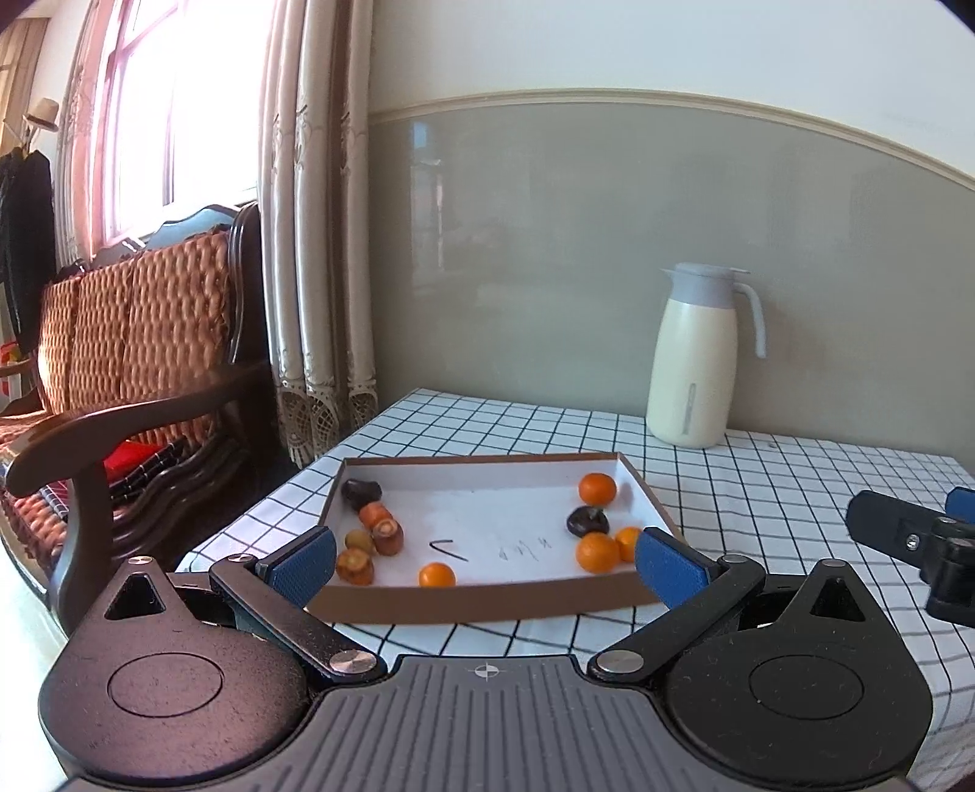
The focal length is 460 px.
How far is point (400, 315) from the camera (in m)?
0.85
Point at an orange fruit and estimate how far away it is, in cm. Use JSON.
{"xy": [597, 551], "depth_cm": 38.8}
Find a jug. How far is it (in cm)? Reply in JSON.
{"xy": [692, 381], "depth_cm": 60.8}
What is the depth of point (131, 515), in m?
0.61
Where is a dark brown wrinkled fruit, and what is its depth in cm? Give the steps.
Location: (584, 521)
Endpoints: (566, 524), (606, 517)
Apparent size = sqrt((606 - 566)^2 + (524 - 517)^2) = 41 px
Actual size: about 4.2 cm
Distance from the camera = focal length * actual size / apparent size = 460 * 4.2 / 41 = 47.1 cm
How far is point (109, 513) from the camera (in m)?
0.53
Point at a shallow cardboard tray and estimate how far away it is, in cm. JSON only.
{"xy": [499, 512], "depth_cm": 49.4}
